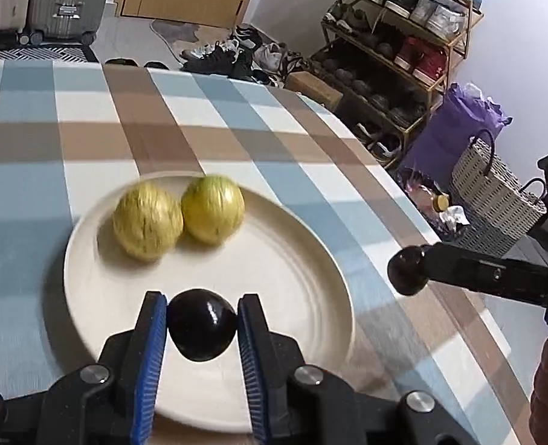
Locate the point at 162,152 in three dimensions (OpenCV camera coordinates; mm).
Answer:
(-123, -79, 398)

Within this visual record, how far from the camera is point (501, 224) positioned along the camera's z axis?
3.863 ft

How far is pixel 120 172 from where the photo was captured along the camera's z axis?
34.7cm

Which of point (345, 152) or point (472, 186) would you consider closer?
point (345, 152)

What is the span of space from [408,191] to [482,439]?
738 mm

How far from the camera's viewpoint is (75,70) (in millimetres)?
448

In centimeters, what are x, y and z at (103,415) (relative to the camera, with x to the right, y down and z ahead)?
(-3.1, 3.8, 6.0)

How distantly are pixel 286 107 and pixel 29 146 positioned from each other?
440 mm

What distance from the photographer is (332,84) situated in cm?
191.2

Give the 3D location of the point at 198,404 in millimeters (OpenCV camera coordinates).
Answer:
(-44, 118, 216)

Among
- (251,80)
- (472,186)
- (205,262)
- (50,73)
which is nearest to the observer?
(205,262)

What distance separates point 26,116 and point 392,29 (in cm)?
188.7

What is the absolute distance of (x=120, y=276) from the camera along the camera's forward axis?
0.261 metres

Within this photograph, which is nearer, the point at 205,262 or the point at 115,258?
the point at 115,258

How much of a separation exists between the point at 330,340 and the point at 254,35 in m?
2.601

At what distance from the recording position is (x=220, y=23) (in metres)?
2.791

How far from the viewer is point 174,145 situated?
1.371ft

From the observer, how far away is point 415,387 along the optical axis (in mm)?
320

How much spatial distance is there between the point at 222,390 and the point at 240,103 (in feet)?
1.490

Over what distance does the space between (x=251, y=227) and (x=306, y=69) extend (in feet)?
6.426

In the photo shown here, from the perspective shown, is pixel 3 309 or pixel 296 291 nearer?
pixel 3 309

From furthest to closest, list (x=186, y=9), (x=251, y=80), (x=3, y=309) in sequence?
1. (x=186, y=9)
2. (x=251, y=80)
3. (x=3, y=309)

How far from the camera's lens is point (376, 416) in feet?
0.226
